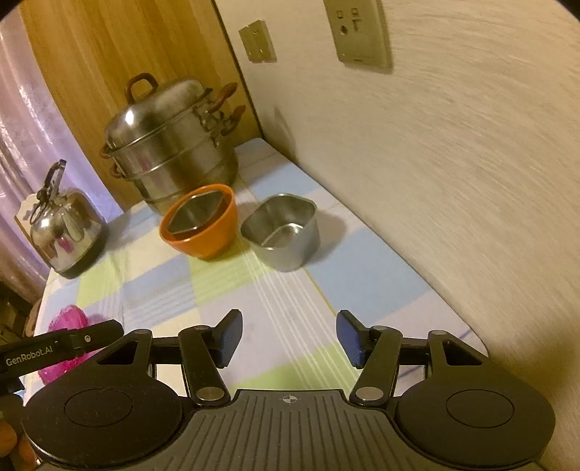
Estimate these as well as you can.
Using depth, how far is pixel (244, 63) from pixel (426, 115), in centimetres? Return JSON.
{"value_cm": 58.6}
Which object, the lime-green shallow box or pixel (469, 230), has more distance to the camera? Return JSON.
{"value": null}
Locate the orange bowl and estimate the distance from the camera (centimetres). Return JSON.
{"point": [203, 232], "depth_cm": 39.8}
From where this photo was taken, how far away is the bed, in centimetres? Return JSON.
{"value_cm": null}
